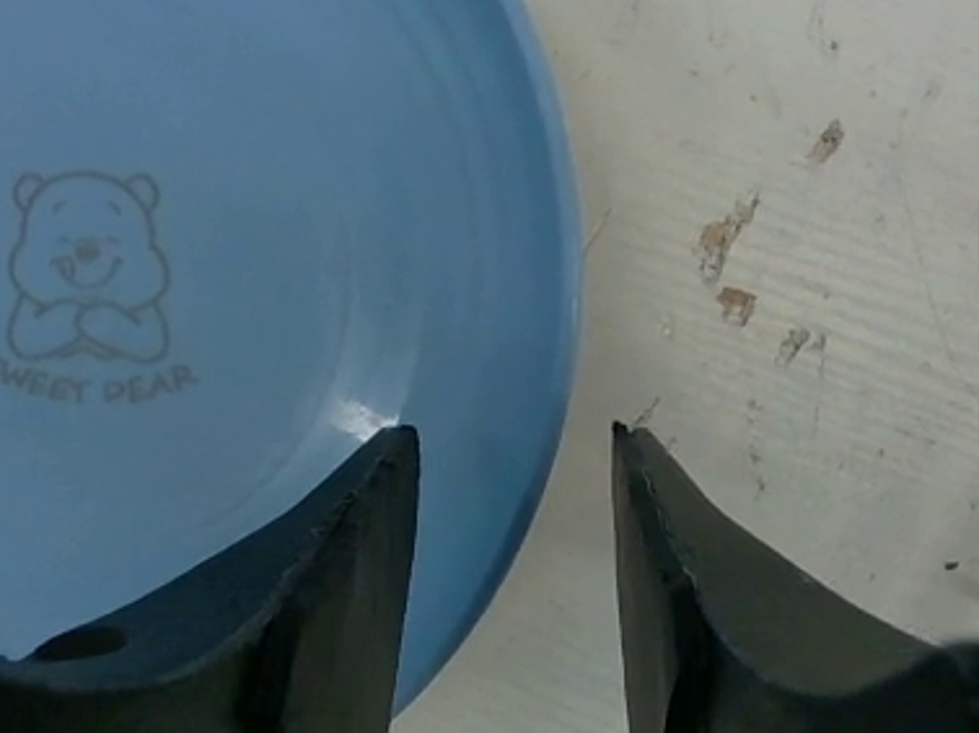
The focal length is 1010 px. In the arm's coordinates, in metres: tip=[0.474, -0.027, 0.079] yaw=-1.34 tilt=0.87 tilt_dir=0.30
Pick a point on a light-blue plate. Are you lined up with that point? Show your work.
Light-blue plate: pixel (146, 156)
Spot straight below the gripper: (540, 459)
Error right in the picture ≈ -0.082 m
Error up in the picture ≈ 0.062 m
Picture right, in the arm's axes = (cos(yaw), sin(yaw)) = (cos(-1.34), sin(-1.34)) = (0.229, -0.973)
Picture up, in the arm's axes = (-sin(yaw), cos(yaw)) = (0.973, 0.229)
Move = error right × picture right + error up × picture up = -0.082 × (0.229, -0.973) + 0.062 × (0.973, 0.229) = (0.042, 0.094) m
Target = tip + move = (0.474, -0.027) + (0.042, 0.094) = (0.516, 0.067) m
Length of the move = √(0.042² + 0.094²) = 0.103 m
Lined up (within 0.02 m)? 0.103 ≥ 0.02, so no
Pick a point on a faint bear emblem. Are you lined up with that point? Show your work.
Faint bear emblem: pixel (89, 265)
Spot straight below the gripper: (540, 459)
Error right in the picture ≈ -0.094 m
Error up in the picture ≈ 0.040 m
Picture right, in the arm's axes = (cos(yaw), sin(yaw)) = (cos(-1.34), sin(-1.34)) = (0.229, -0.973)
Picture up, in the arm's axes = (-sin(yaw), cos(yaw)) = (0.973, 0.229)
Move = error right × picture right + error up × picture up = -0.094 × (0.229, -0.973) + 0.040 × (0.973, 0.229) = (0.017, 0.101) m
Target = tip + move = (0.474, -0.027) + (0.017, 0.101) = (0.491, 0.074) m
Length of the move = √(0.017² + 0.101²) = 0.102 m
Lined up (within 0.02 m)? 0.102 ≥ 0.02, so no
